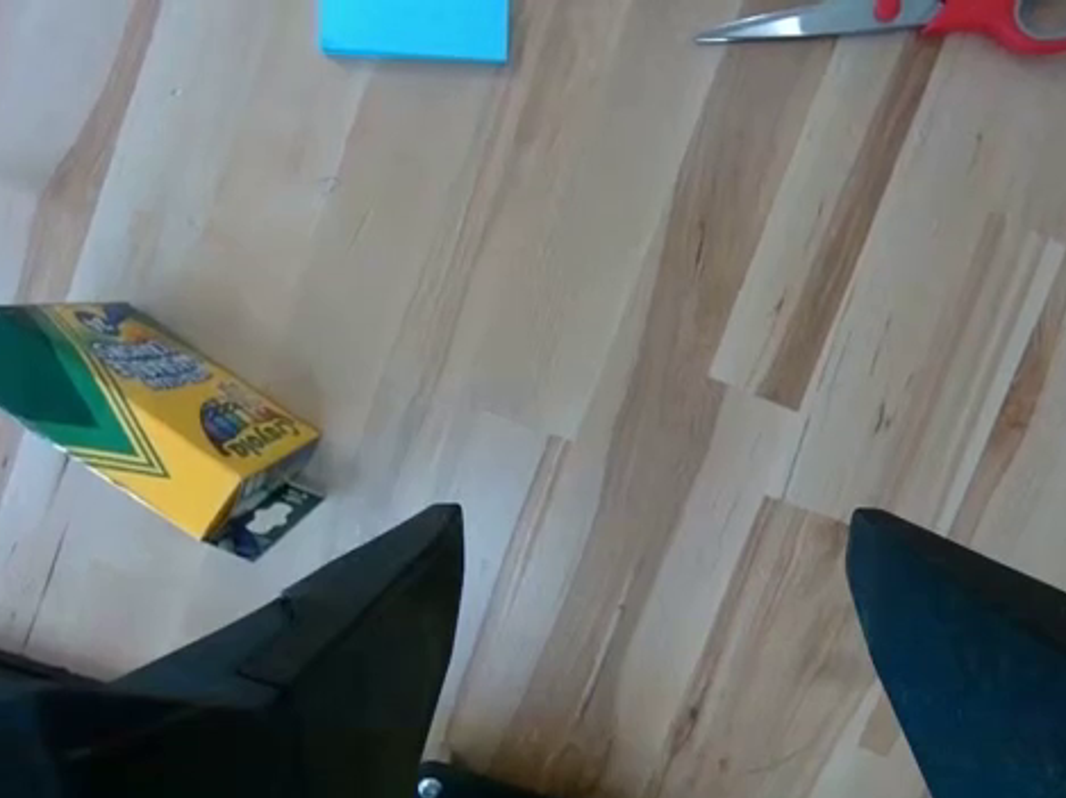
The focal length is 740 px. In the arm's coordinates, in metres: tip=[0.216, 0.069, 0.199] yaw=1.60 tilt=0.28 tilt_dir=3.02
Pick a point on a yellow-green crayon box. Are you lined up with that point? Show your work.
Yellow-green crayon box: at (82, 367)
Going straight down, the gripper lands at: (607, 425)
Gap right in the picture ≈ -0.179 m
Gap up in the picture ≈ 0.026 m
Picture right, in the arm's axes = (cos(yaw), sin(yaw)) = (cos(1.60), sin(1.60)) = (-0.029, 1.000)
Picture up, in the arm's axes = (-sin(yaw), cos(yaw)) = (-1.000, -0.029)
Move = gap right * picture right + gap up * picture up = -0.179 * (-0.029, 1.000) + 0.026 * (-1.000, -0.029) = (-0.021, -0.180) m
New position = tip + move = (0.216, 0.069) + (-0.021, -0.180) = (0.195, -0.111) m
Distance to move = sqrt((-0.021)^2 + (-0.180)^2) = 0.181 m
Lined up (within 0.02 m)? 0.181 >= 0.02, so no
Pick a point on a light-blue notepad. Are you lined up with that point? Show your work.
Light-blue notepad: at (360, 37)
Going straight down, the gripper lands at: (607, 425)
Gap right in the picture ≈ -0.103 m
Gap up in the picture ≈ 0.162 m
Picture right, in the arm's axes = (cos(yaw), sin(yaw)) = (cos(1.60), sin(1.60)) = (-0.029, 1.000)
Picture up, in the arm's axes = (-sin(yaw), cos(yaw)) = (-1.000, -0.029)
Move = gap right * picture right + gap up * picture up = -0.103 * (-0.029, 1.000) + 0.162 * (-1.000, -0.029) = (-0.159, -0.108) m
New position = tip + move = (0.216, 0.069) + (-0.159, -0.108) = (0.057, -0.039) m
Distance to move = sqrt((-0.159)^2 + (-0.108)^2) = 0.192 m
Lined up (within 0.02 m)? 0.192 >= 0.02, so no
